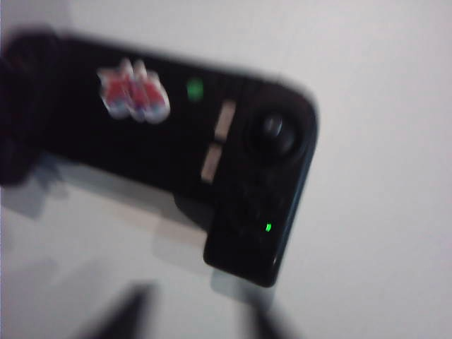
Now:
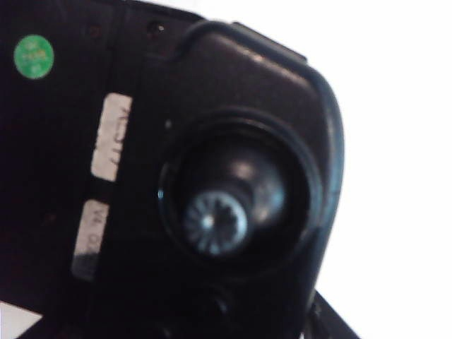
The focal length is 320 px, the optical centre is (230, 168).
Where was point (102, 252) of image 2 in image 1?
[222, 156]
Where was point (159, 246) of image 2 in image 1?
[245, 153]
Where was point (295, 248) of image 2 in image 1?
[299, 154]
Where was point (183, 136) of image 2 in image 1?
[257, 112]
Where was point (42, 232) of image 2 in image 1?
[190, 157]
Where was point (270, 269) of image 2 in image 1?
[289, 162]
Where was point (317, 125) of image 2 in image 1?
[308, 108]
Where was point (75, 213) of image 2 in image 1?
[207, 149]
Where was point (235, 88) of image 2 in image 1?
[278, 95]
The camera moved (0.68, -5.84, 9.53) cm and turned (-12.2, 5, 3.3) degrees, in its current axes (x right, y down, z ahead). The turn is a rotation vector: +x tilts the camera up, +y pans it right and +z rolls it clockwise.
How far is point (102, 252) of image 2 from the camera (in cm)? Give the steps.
Same point in image 1: (222, 156)
Lens distortion: small
Corrected for the turn = (222, 156) rotated by (12.2, -5, -3.3) degrees = (190, 87)
Parallax in y = 87 - 252 = -165 px
Pixels from centre = 87 - 168 = -81 px
Depth = (focal length * move down - pixels from centre * move ahead) / parallax = (320 * (-5.84) - (-81) * 9.53) / (-165) = (-1868.8 - (-771.93)) / (-165) = -1096.87 / (-165) = 6.6 cm
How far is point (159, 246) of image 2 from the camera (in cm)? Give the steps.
Same point in image 1: (245, 153)
Lens distortion: small
Corrected for the turn = (245, 153) rotated by (12.2, -5, -3.3) degrees = (214, 83)
Parallax in y = 83 - 246 = -163 px
Pixels from centre = 83 - 168 = -85 px
Depth = (focal length * move down - pixels from centre * move ahead) / parallax = (320 * (-5.84) - (-85) * 9.53) / (-163) = (-1868.8 - (-810.05)) / (-163) = -1058.75 / (-163) = 6.5 cm
